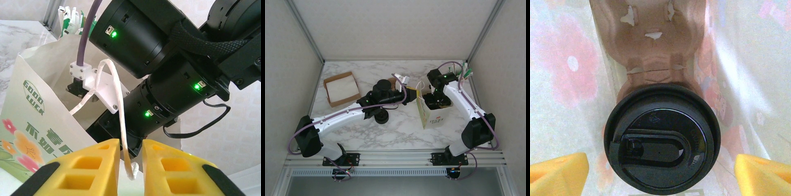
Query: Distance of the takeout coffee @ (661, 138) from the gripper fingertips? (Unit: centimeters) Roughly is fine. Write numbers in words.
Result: two centimetres
